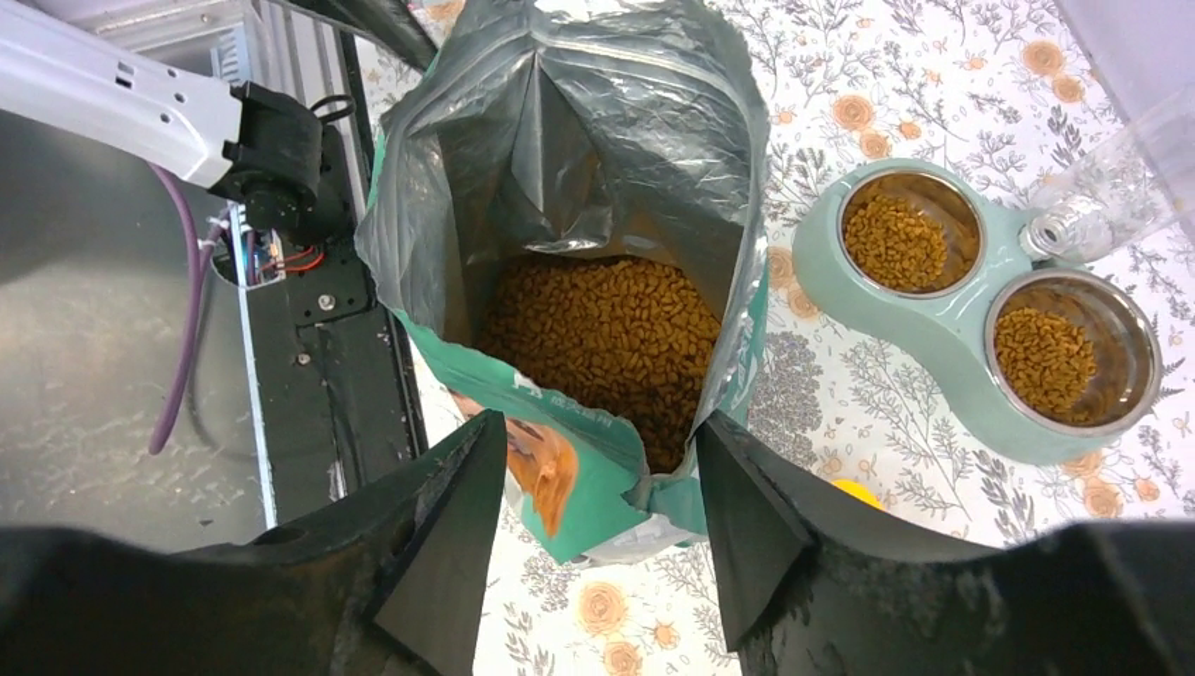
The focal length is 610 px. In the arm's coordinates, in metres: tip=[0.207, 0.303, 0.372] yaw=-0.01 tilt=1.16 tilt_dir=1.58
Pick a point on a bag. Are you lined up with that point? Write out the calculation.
Bag: at (599, 102)
Where the gripper would land if lowered vertically: (621, 491)
Gap right in the picture ≈ -0.001 m
Gap up in the picture ≈ 0.116 m
Picture right, in the arm's axes = (cos(yaw), sin(yaw)) = (cos(-0.01), sin(-0.01)) = (1.000, -0.010)
Picture up, in the arm's axes = (-sin(yaw), cos(yaw)) = (0.010, 1.000)
Move = gap right × picture right + gap up × picture up = -0.001 × (1.000, -0.010) + 0.116 × (0.010, 1.000) = (0.000, 0.116) m
Goal = tip + move = (0.207, 0.303) + (0.000, 0.116) = (0.207, 0.419) m
Distance to move = √(0.000² + 0.116²) = 0.116 m
Lined up (within 0.02 m)? 0.116 ≥ 0.02, so no
